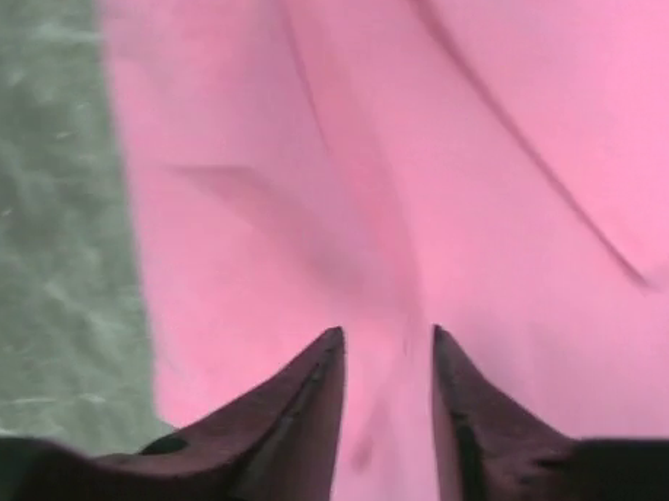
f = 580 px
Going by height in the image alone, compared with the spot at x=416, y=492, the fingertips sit higher.
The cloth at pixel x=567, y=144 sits 12.3 cm from the gripper's fingertips.
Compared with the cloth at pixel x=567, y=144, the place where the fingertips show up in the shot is lower.
